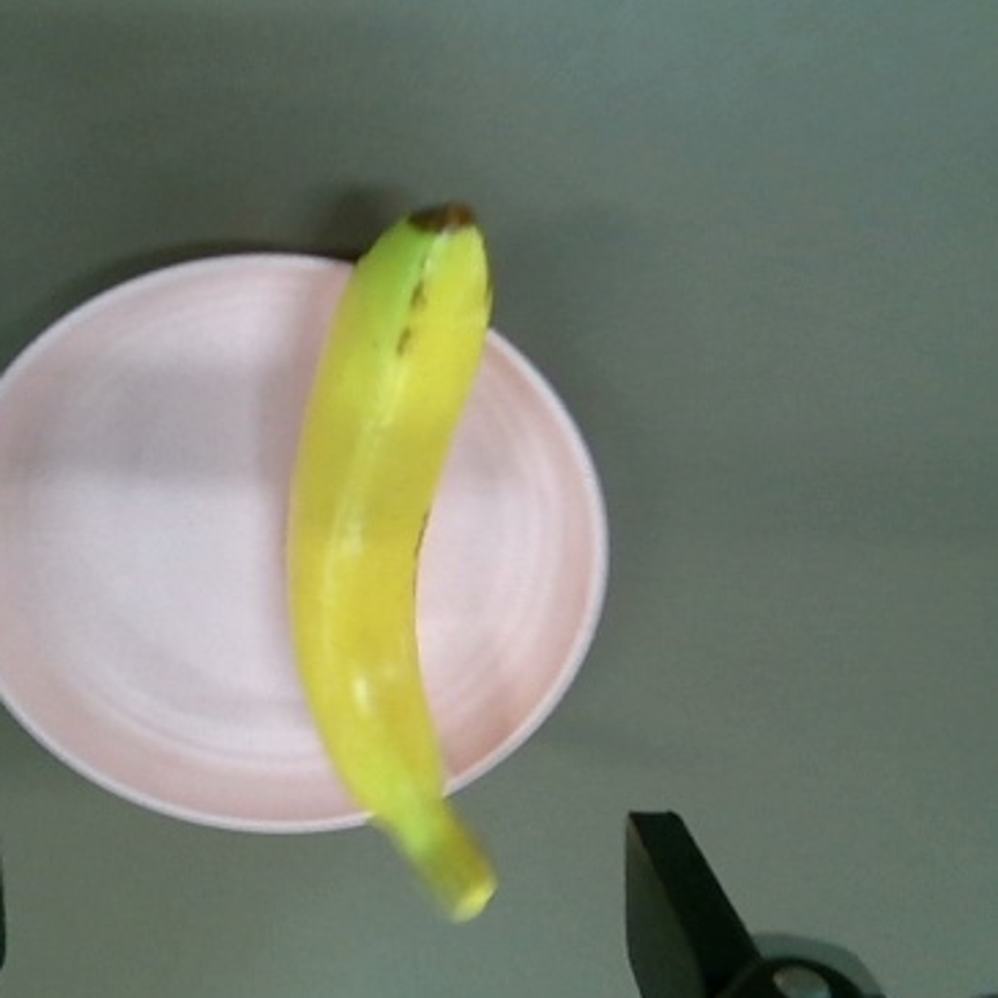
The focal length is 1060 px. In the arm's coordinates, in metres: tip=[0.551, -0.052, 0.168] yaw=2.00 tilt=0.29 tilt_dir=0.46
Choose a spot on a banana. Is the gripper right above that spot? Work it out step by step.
Banana: at (384, 526)
Where the gripper would land: (332, 482)
Error right in the picture ~ 0.013 m
Error up in the picture ~ -0.012 m
Picture right, in the arm's axes = (cos(yaw), sin(yaw)) = (cos(2.00), sin(2.00)) = (-0.416, 0.909)
Picture up, in the arm's axes = (-sin(yaw), cos(yaw)) = (-0.909, -0.416)
Move = error right * picture right + error up * picture up = 0.013 * (-0.416, 0.909) + (-0.012) * (-0.909, -0.416) = (0.006, 0.017) m
New position = tip + move = (0.551, -0.052) + (0.006, 0.017) = (0.557, -0.035) m
Distance to move = sqrt(0.006**2 + 0.017**2) = 0.018 m
Lined up (within 0.02 m)? 0.018 < 0.02, so yes
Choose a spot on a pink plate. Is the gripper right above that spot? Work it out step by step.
Pink plate: at (108, 556)
Where the gripper would land: (332, 482)
Error right in the picture ~ -0.073 m
Error up in the picture ~ -0.042 m
Picture right, in the arm's axes = (cos(yaw), sin(yaw)) = (cos(2.00), sin(2.00)) = (-0.416, 0.909)
Picture up, in the arm's axes = (-sin(yaw), cos(yaw)) = (-0.909, -0.416)
Move = error right * picture right + error up * picture up = -0.073 * (-0.416, 0.909) + (-0.042) * (-0.909, -0.416) = (0.069, -0.049) m
New position = tip + move = (0.551, -0.052) + (0.069, -0.049) = (0.620, -0.101) m
Distance to move = sqrt(0.069**2 + (-0.049)**2) = 0.085 m
Lined up (within 0.02 m)? 0.085 >= 0.02, so no
